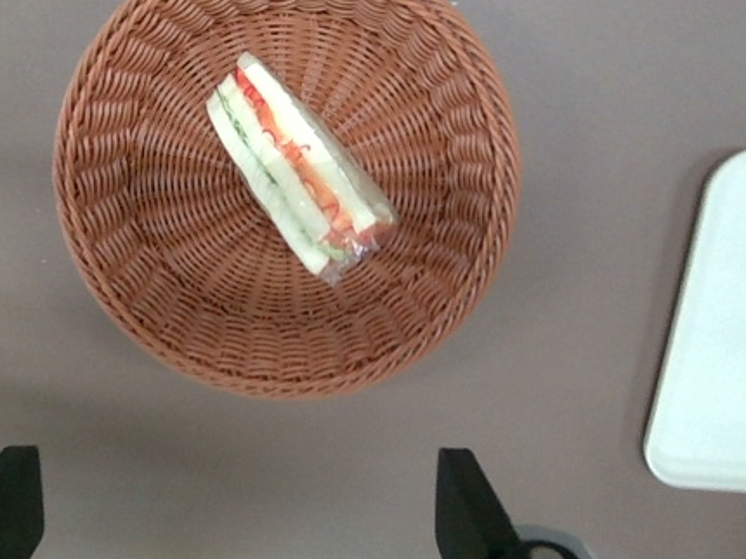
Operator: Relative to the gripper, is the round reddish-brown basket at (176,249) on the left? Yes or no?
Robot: Yes.
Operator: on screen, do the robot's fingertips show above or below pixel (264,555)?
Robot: Above.
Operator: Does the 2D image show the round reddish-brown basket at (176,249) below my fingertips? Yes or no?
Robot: No.
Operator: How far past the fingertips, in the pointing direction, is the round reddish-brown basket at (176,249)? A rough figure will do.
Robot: Around 13 inches.
